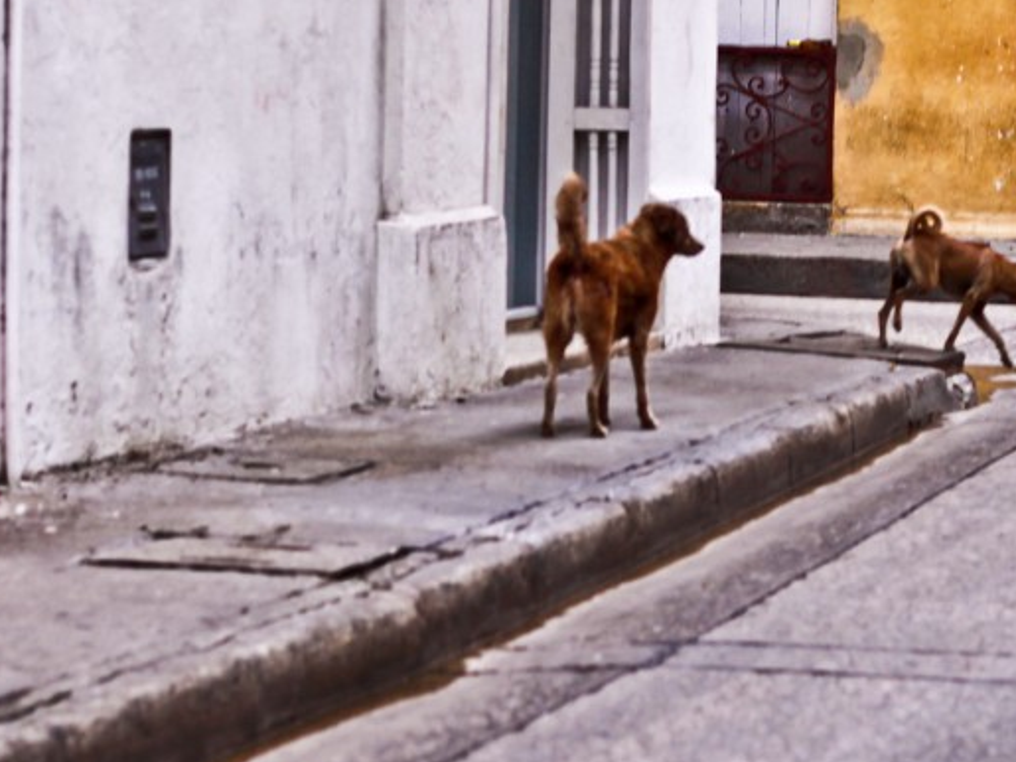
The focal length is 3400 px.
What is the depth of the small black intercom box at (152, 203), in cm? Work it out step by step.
Edges: (149, 128), (149, 261)
Actual span ≈ 39.4 cm
Span in the image = 261 - 128 = 133 px
Depth = focal length × actual span / span in the image = 3400 × 39.4 / 133 = 1007.2 cm
